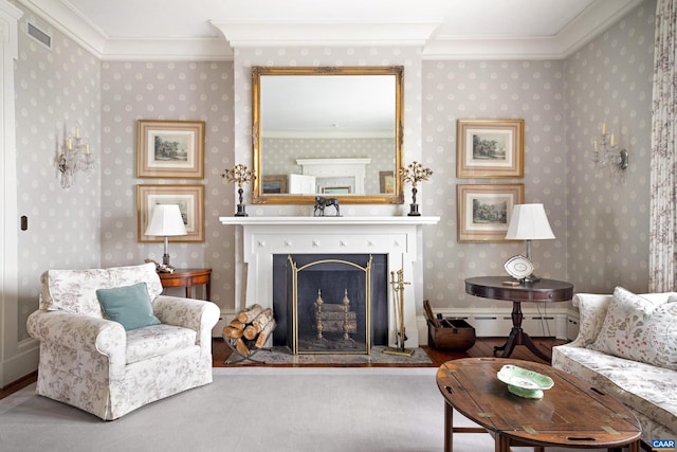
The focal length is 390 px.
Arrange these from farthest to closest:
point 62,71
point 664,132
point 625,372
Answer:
point 62,71, point 664,132, point 625,372

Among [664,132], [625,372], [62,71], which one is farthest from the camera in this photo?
[62,71]

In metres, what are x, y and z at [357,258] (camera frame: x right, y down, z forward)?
(0.19, 0.33, 3.94)

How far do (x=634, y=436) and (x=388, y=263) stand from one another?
2.61 meters

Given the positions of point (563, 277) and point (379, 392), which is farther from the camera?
point (563, 277)

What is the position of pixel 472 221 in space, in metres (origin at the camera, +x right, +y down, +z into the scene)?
(1.48, -0.05, 4.33)

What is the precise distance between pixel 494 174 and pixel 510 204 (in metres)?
0.38

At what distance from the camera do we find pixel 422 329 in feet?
13.4

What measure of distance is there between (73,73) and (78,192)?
1.17m

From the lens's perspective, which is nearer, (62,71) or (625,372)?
(625,372)

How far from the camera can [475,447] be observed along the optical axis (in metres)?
2.21

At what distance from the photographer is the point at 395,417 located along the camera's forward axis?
2.53 metres

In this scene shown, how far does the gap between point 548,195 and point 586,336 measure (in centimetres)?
203

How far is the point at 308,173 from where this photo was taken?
4.03 m

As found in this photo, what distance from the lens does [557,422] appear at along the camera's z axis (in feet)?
4.98

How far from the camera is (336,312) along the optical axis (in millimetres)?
3900

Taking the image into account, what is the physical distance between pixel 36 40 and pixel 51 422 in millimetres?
3075

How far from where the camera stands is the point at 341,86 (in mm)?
4008

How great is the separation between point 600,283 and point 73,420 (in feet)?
14.6

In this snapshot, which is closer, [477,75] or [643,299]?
[643,299]

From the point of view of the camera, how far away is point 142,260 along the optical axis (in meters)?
4.37

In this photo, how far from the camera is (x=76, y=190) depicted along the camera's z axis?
3.92 metres

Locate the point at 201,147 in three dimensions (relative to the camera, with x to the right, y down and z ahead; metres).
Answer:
(-1.53, -0.87, 4.36)
